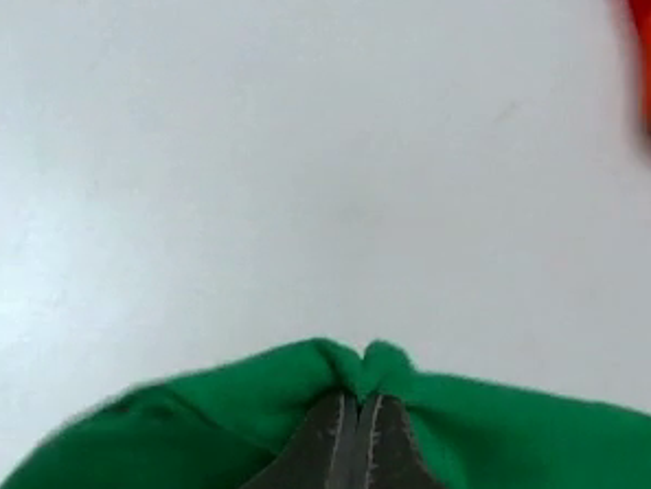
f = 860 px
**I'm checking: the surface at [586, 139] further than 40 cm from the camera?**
yes

